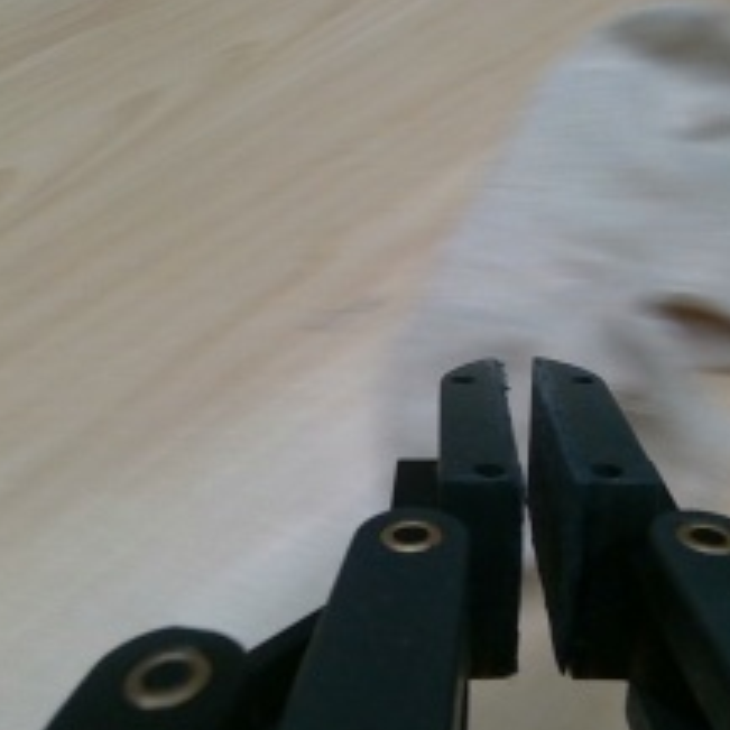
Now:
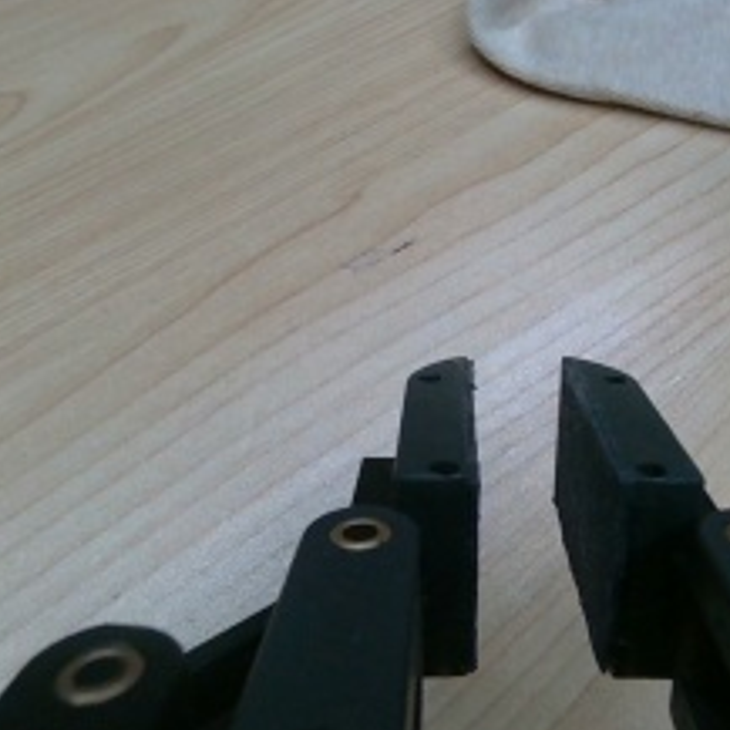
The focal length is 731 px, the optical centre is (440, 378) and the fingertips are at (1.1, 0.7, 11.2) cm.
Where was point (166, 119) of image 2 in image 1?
[142, 188]
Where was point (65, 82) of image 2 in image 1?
[48, 156]
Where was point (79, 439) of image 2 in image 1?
[63, 514]
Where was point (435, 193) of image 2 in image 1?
[399, 248]
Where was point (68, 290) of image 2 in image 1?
[52, 367]
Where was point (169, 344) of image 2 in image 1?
[149, 418]
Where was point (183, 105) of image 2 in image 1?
[158, 173]
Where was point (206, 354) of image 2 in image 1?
[185, 425]
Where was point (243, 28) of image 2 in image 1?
[215, 91]
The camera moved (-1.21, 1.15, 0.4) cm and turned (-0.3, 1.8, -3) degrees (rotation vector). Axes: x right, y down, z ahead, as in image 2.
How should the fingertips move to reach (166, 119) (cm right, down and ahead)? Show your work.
In image 1: (142, 188)
Lens distortion: small
Corrected for the turn = (142, 188) rotated by (0.3, -1.8, 3) degrees = (125, 165)
Disparity in y = 165 - 119 = 46 px
Pixels from centre = 165 - 378 = -213 px
Depth = (focal length * move down - pixels from centre * move ahead) / disparity = (731 * 1.15 - (-213) * 0.4) / 46 = (840.65 - (-85.2)) / 46 = 925.85 / 46 = 20.1 cm
Right of the camera = (x - centre x) * depth / focal length = (166 - 440) * 20.1 / 731 = -7.5 cm
Down from the camera = (y - centre y) * depth / focal length = (119 - 378) * 20.1 / 731 = -7.1 cm
Offset = (right, down, depth) - fingertips = (-7.5, -7.1, 20.1) - (1.1, 0.7, 11.2) = (-8.6, -7.8, 8.9) cm
Between the fingers? no
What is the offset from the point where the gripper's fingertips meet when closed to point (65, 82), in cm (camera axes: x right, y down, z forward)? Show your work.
In image 1: (48, 156)
Lens distortion: small
Corrected for the turn = (48, 156) rotated by (0.3, -1.8, 3) degrees = (30, 127)
Disparity in y = 127 - 82 = 45 px
Pixels from centre = 127 - 378 = -251 px
Depth = (focal length * move down - pixels from centre * move ahead) / disparity = (731 * 1.15 - (-251) * 0.4) / 45 = (840.65 - (-100.4)) / 45 = 941.05 / 45 = 20.9 cm
Right of the camera ≈ -10.8 cm
Down from the camera ≈ -8.6 cm
Offset = (right, down, depth) - fingertips = (-10.8, -8.6, 20.9) - (1.1, 0.7, 11.2) = (-11.9, -9.3, 9.7) cm
Between the fingers? no
